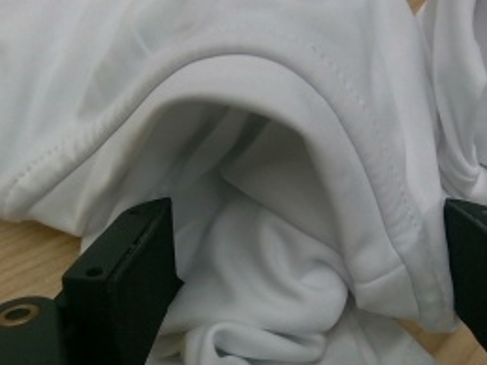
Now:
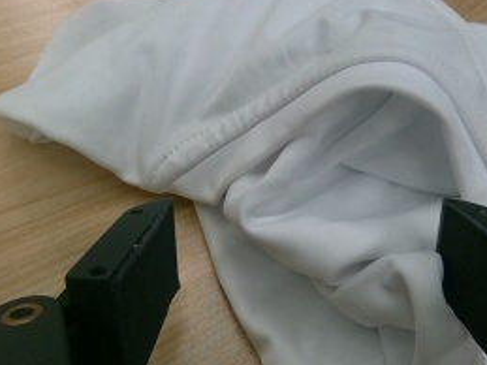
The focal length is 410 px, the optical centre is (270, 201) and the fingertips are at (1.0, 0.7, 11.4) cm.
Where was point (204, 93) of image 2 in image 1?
[66, 98]
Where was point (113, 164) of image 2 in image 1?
out of view
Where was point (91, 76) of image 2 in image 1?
out of view
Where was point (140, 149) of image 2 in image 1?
out of view
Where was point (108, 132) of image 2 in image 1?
out of view
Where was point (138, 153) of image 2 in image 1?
out of view
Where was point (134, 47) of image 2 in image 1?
out of view
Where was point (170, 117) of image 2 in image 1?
[30, 130]
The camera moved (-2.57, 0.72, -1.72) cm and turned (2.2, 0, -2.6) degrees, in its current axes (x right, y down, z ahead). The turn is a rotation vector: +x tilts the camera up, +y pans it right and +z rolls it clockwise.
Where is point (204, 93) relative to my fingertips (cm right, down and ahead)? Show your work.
Match in image 1: (66, 98)
Lens distortion: small
With the camera's turn undone = (66, 98) rotated by (-2.2, 0, 2.6) degrees = (72, 106)
Parallax in x = 72 − 204 = -132 px
Pixels from centre = 72 − 270 = -198 px
Depth = (focal length × move right − pixels from centre × move ahead) ÷ parallax = (410 × (-2.57) − (-198) × (-1.72)) ÷ (-132) = (-1053.7 − 340.56) ÷ (-132) = -1394.26 ÷ (-132) = 10.6 cm
Right of the camera = (x − centre x) × depth ÷ focal length = (204 − 270) × 10.6 ÷ 410 = -1.7 cm
Down from the camera = (y − centre y) × depth ÷ focal length = (93 − 201) × 10.6 ÷ 410 = -2.8 cm
Offset = (right, down, depth) − fingertips = (-1.7, -2.8, 10.6) − (1.0, 0.7, 11.4) = (-2.7, -3.5, -0.8) cm
Between the fingers? no
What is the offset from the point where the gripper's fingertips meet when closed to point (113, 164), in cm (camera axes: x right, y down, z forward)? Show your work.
Match in image 1: out of view, so can't triangulate
Depth ≈ 11.5 cm
Right of the camera = (x − centre x) × depth ÷ focal length = (113 − 270) × 11.5 ÷ 410 = -4.4 cm
Down from the camera = (y − centre y) × depth ÷ focal length = (164 − 201) × 11.5 ÷ 410 = -1.0 cm
Offset = (right, down, depth) − fingertips = (-4.4, -1.0, 11.5) − (1.0, 0.7, 11.4) = (-5.4, -1.7, 0.1) cm
Between the fingers? no
